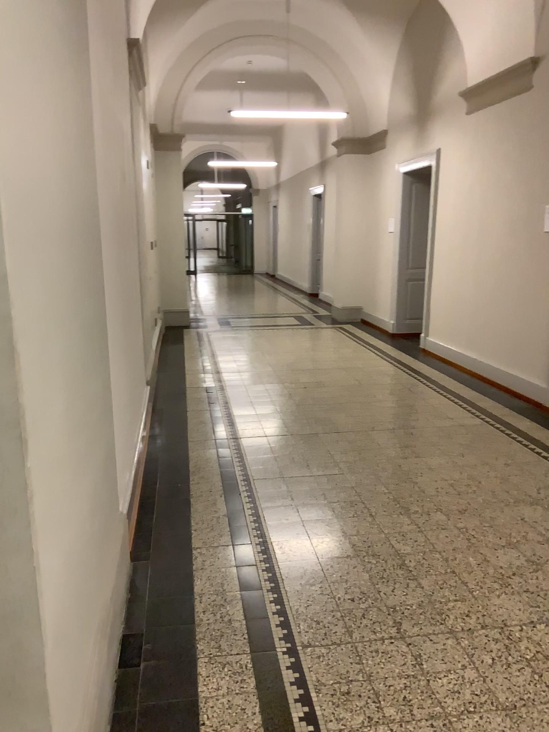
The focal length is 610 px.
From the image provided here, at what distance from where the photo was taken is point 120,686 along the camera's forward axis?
6.84 feet

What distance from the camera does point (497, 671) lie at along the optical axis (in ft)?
7.13

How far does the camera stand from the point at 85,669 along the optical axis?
1723 millimetres

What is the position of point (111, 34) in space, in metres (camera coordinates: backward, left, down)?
(-2.86, 0.76, -1.53)

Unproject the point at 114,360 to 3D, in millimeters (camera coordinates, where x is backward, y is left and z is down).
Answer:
(-2836, 744, 11)

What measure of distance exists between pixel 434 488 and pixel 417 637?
1.43m

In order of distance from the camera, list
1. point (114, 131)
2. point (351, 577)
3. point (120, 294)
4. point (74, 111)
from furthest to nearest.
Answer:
1. point (120, 294)
2. point (114, 131)
3. point (351, 577)
4. point (74, 111)

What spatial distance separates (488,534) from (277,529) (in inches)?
43.1

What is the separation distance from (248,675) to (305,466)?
1.97 meters

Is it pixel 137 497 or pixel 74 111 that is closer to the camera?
pixel 74 111

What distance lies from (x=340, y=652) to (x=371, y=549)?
2.57ft

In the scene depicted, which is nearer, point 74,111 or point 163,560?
point 74,111

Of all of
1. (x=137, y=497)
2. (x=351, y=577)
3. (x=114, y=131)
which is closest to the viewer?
(x=351, y=577)

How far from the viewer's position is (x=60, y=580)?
56.1 inches

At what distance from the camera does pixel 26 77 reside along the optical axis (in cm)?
127

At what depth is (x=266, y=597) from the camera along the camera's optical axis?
2596 mm

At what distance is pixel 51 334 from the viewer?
4.79ft

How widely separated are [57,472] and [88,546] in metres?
0.56

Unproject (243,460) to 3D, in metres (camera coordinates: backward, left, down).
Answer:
(-4.15, 0.21, 0.70)

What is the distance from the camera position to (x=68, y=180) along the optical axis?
1727mm

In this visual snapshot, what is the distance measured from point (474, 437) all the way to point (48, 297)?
3.83 meters

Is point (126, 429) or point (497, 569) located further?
point (126, 429)

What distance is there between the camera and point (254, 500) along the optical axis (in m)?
3.54
